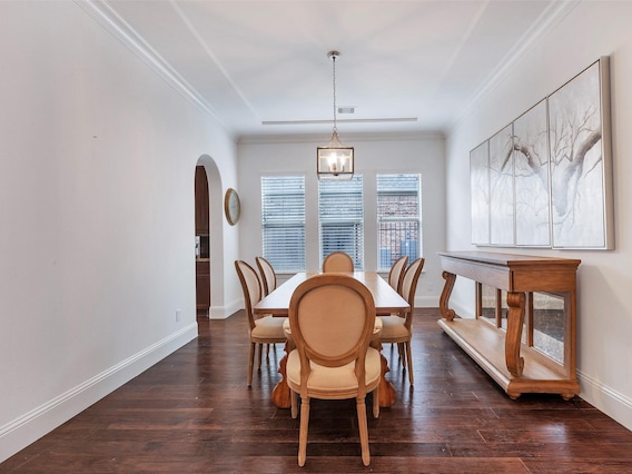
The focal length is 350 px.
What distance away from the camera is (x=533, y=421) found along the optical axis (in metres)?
2.08

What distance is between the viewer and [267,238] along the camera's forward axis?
583 cm

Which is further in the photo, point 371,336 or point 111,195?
point 111,195

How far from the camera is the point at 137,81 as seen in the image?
3.08 m

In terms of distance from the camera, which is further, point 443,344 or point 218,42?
point 443,344

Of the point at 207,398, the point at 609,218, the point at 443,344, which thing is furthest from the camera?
the point at 443,344

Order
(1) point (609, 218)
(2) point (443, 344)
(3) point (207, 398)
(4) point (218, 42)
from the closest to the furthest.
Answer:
(1) point (609, 218)
(3) point (207, 398)
(4) point (218, 42)
(2) point (443, 344)

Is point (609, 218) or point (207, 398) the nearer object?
point (609, 218)

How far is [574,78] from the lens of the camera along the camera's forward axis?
90.1 inches

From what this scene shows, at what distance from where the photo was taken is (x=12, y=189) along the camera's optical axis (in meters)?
1.94

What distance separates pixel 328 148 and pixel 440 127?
109 inches

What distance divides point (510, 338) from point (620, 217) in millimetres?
1001

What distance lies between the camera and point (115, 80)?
110 inches

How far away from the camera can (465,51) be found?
122 inches

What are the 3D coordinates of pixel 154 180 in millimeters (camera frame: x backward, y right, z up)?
(-3329, -1513, 528)

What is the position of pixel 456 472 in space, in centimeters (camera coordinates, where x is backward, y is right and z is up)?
(-165, 68, -114)

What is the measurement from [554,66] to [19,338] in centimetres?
396

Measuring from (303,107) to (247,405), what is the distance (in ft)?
11.5

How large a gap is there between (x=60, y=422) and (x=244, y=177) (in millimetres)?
4200

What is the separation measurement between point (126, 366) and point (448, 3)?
3.71m

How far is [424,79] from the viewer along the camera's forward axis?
145 inches

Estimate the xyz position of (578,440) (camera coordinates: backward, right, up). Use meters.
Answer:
(-1.87, 1.46, -1.13)

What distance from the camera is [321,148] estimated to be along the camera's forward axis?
3436 millimetres
